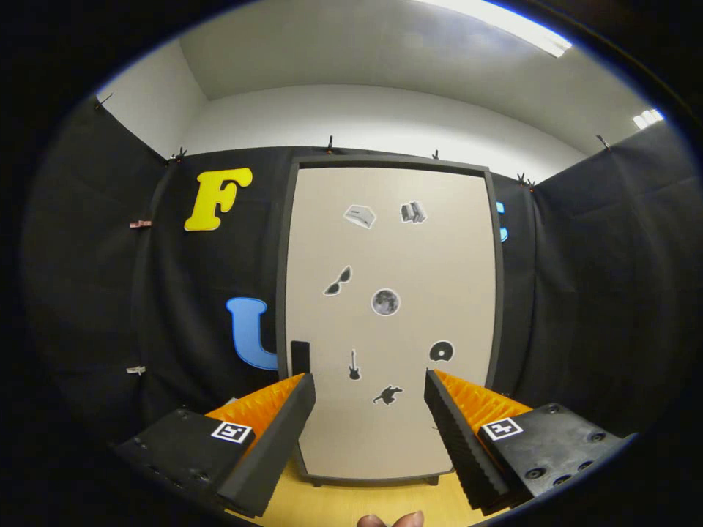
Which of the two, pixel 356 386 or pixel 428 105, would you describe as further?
pixel 428 105

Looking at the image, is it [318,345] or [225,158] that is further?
[225,158]

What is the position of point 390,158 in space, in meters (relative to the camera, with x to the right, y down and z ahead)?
(0.070, -0.229, 0.410)

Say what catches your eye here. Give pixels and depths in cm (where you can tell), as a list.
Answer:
- closed cabinet door (389, 322): 36.2 cm
- dark handle (300, 356): 35.5 cm
- wooden table (349, 505)

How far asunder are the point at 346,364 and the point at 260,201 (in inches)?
31.13

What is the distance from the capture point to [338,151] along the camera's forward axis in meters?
0.981

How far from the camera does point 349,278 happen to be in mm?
372

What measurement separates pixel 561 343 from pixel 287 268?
3.941 ft

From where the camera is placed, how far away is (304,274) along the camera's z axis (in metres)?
0.374

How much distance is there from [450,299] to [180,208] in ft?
3.576

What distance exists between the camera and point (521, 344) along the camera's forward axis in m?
0.911

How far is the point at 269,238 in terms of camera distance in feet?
2.816

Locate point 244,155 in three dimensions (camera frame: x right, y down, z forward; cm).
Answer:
(-49.4, -56.6, 91.7)

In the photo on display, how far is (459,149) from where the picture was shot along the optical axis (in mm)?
1058

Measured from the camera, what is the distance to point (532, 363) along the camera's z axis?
2.793ft

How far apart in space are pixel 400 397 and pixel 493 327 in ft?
0.705

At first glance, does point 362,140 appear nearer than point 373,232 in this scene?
No

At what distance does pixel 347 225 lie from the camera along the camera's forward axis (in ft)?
1.260
